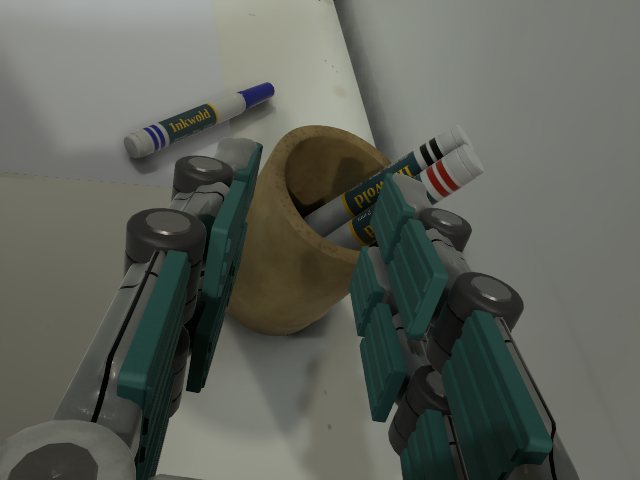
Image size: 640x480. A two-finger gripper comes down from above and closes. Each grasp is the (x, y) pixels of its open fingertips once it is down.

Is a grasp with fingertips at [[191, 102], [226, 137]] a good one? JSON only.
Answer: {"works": true}

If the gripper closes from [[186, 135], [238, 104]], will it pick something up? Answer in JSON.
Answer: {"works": false, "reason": "too_narrow"}

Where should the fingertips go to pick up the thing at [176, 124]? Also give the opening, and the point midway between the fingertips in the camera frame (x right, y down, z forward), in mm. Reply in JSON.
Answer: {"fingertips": [[191, 102], [223, 139]], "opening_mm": 38, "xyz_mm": [-86, -92, 372]}

